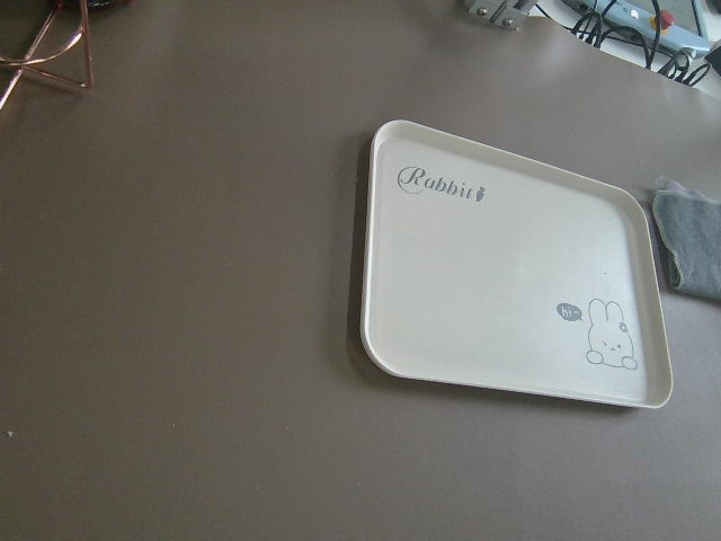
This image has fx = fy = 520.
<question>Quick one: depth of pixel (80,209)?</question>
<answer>33.4 centimeters</answer>
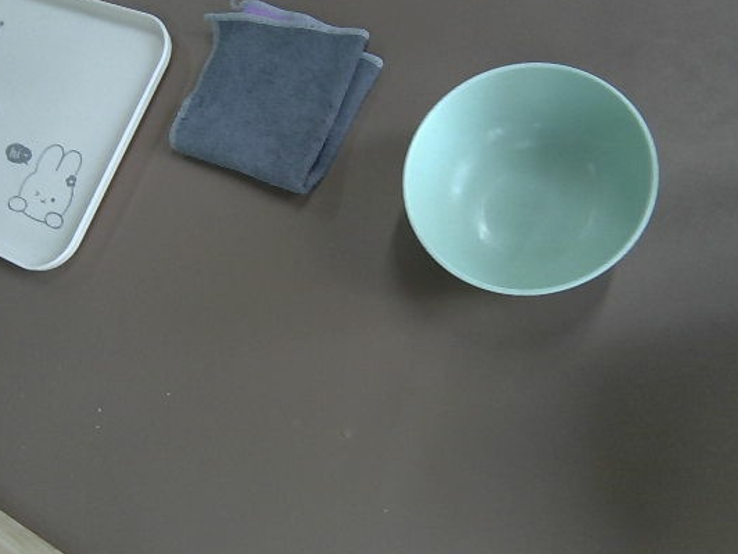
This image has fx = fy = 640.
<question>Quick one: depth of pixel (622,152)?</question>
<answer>35.6 centimeters</answer>
